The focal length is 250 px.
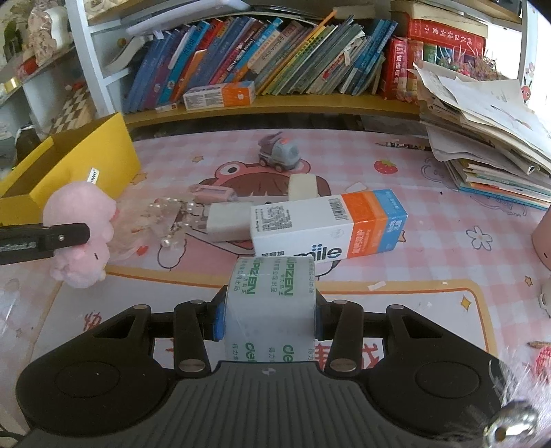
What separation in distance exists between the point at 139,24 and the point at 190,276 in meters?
0.46

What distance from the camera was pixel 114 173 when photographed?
358 millimetres

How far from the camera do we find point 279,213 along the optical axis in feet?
0.75

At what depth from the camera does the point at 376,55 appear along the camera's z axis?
39.4 centimetres

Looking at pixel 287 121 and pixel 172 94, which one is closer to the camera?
pixel 172 94

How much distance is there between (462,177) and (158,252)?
43.2 centimetres

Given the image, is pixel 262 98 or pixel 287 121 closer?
pixel 262 98

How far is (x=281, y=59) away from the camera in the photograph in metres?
0.45

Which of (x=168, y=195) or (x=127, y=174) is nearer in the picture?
(x=168, y=195)

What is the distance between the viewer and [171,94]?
0.52 meters

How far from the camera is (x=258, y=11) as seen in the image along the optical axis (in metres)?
0.37

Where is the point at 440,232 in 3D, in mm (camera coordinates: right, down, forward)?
(209, 3, 258)

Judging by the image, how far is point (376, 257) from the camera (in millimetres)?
247

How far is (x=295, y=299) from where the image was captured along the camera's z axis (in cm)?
10.7

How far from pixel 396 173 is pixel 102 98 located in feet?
2.04

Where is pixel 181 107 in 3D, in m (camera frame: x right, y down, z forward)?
(-0.193, -0.277, 0.517)

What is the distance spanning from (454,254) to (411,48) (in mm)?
462

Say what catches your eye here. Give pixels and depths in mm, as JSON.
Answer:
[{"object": "grey toy car", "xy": [279, 155], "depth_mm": 348}, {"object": "pearl hairpiece", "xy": [165, 214], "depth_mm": 328}, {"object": "box", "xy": [103, 152], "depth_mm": 324}, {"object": "plush", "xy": [83, 214], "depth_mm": 192}]
